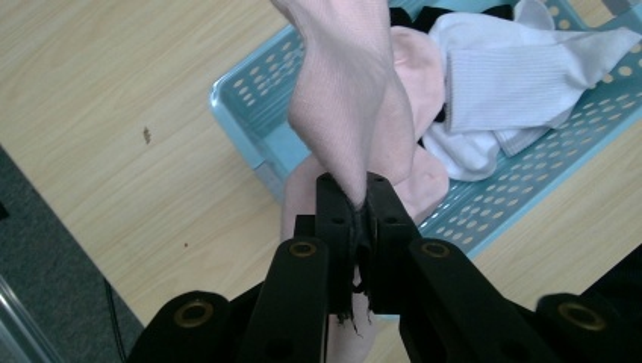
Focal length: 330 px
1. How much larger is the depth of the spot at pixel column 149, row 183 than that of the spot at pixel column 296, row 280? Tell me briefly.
Around 245 millimetres deeper.
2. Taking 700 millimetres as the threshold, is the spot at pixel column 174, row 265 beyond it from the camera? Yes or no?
No.
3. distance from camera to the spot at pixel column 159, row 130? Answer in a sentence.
It's 308 millimetres away.
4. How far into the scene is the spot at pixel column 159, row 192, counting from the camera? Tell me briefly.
Roughly 307 millimetres.
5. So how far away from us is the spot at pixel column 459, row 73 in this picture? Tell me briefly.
Roughly 286 millimetres.
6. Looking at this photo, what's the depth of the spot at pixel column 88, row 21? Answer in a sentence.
It's 307 millimetres away.
